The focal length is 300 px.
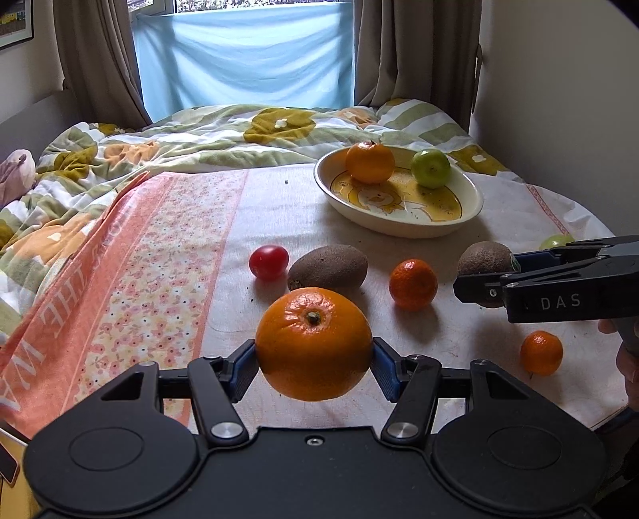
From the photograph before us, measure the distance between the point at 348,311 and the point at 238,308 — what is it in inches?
4.97

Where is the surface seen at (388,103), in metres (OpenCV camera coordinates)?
(0.330, -0.775, 1.137)

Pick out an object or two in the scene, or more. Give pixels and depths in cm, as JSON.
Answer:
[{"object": "bowl", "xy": [399, 227], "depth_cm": 26.2}, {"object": "orange", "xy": [314, 343], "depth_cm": 11.9}, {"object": "cloth", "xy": [280, 207], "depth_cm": 33.0}, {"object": "green apple", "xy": [430, 169], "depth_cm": 33.0}, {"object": "kiwi", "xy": [481, 259], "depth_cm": 18.1}]

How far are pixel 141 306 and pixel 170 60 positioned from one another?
160.2cm

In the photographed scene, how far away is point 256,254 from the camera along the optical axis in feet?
0.79

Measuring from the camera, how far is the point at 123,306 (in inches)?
9.00

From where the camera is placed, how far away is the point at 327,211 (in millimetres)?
325

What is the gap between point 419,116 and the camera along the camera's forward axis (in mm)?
1016

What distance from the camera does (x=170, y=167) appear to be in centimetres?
78.9

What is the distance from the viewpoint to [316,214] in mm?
320

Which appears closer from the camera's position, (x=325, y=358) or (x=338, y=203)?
(x=325, y=358)

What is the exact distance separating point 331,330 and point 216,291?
0.497 feet

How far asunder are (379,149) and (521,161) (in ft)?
3.37

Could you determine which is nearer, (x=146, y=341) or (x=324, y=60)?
(x=146, y=341)

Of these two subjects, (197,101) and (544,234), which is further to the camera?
(197,101)

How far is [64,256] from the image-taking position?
543mm

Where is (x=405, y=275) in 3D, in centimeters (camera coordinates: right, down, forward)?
(6.7, -0.1, 21.4)

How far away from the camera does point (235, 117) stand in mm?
1031
